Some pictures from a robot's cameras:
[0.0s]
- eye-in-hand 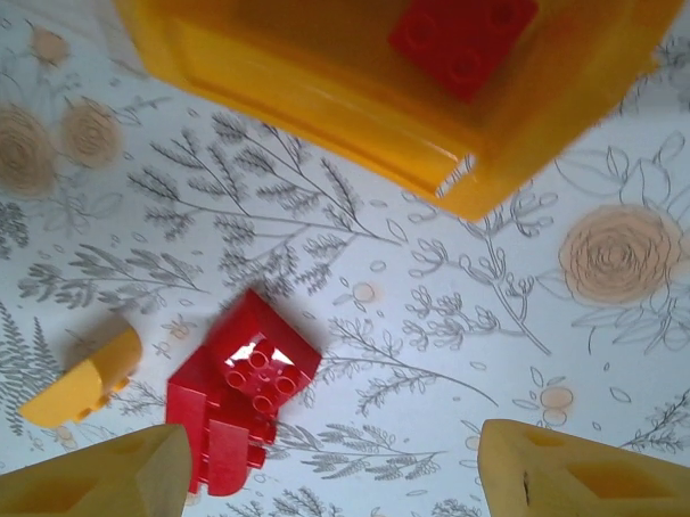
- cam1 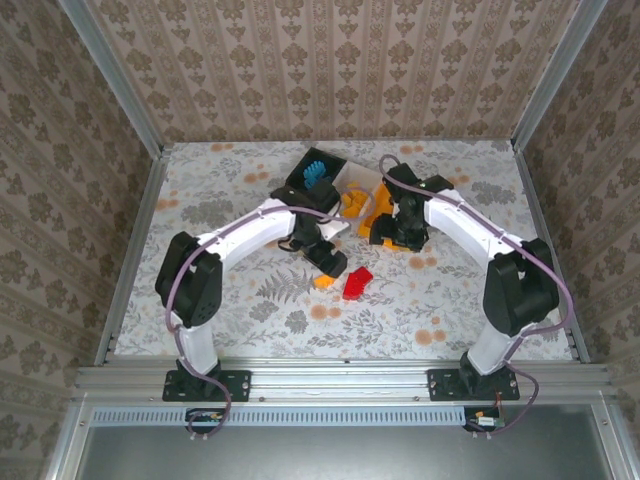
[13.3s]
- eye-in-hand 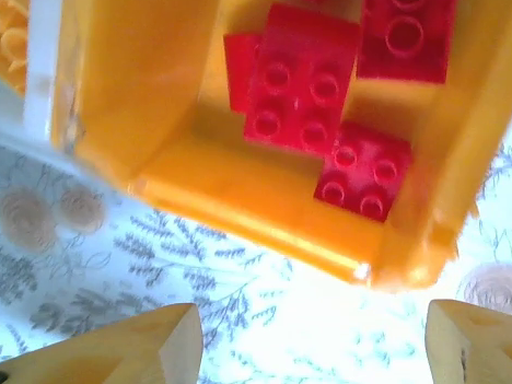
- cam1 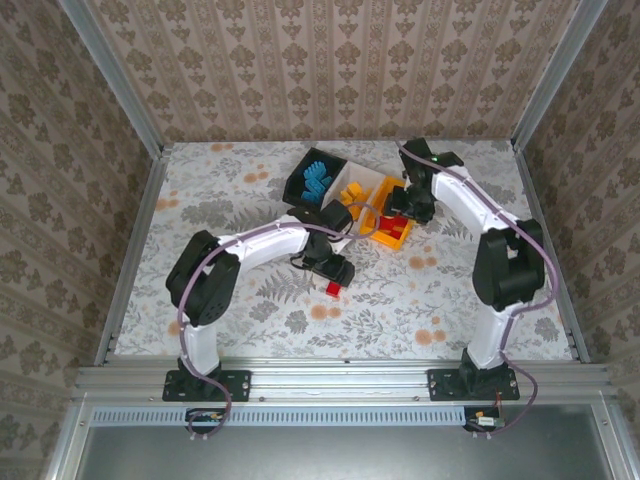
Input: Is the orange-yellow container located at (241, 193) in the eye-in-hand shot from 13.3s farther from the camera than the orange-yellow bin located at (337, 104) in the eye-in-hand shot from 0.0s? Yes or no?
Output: yes
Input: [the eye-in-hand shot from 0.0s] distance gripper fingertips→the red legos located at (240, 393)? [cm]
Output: 11.7
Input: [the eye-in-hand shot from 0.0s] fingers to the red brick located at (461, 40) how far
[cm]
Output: 11.6
